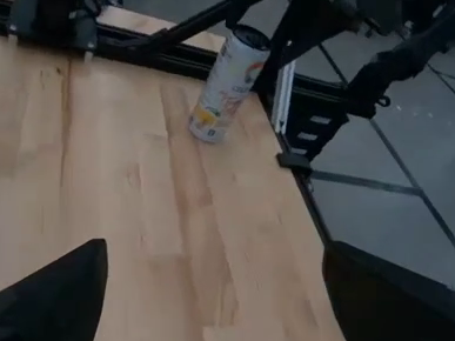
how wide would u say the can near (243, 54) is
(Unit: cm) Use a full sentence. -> From the image, the width of the can near (243, 54) is estimated at 5.7 centimeters.
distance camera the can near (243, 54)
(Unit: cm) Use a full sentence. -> In camera coordinates, the can near (243, 54) has a depth of 45.4 centimeters.
